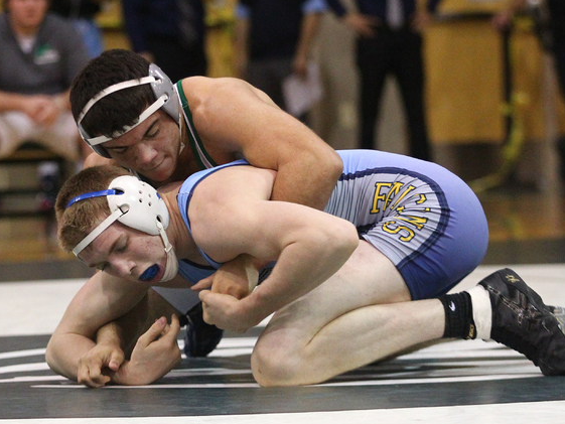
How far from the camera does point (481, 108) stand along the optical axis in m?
15.5

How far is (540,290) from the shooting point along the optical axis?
19.4 feet

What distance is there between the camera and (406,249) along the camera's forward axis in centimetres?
413

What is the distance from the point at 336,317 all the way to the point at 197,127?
569 millimetres

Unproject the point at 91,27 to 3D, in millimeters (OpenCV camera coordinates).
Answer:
(-1191, -1147, 11814)

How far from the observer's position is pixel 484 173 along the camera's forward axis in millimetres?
15417

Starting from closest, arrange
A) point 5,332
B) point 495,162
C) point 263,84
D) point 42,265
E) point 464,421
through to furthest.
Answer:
1. point 464,421
2. point 5,332
3. point 42,265
4. point 263,84
5. point 495,162

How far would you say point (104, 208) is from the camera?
3718 mm

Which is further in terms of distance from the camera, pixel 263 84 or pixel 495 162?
pixel 495 162

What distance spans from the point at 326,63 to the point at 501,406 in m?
12.2

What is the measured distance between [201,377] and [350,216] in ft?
1.99

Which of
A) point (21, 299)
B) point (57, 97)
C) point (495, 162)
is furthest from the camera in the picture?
point (495, 162)

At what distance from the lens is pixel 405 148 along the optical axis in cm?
1551

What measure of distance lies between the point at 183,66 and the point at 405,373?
706 centimetres

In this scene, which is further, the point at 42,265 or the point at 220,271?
the point at 42,265

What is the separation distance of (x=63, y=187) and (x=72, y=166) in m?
8.84

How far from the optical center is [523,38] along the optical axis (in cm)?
1506

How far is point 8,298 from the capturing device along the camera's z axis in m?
6.48

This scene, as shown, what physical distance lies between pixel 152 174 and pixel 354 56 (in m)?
11.0

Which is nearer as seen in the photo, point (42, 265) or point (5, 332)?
point (5, 332)

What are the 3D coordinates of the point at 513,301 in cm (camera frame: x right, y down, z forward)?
(48, 19, 392)

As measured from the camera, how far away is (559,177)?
14.5 m

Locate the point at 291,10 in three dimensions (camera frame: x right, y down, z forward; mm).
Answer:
(58, -1284, 12093)
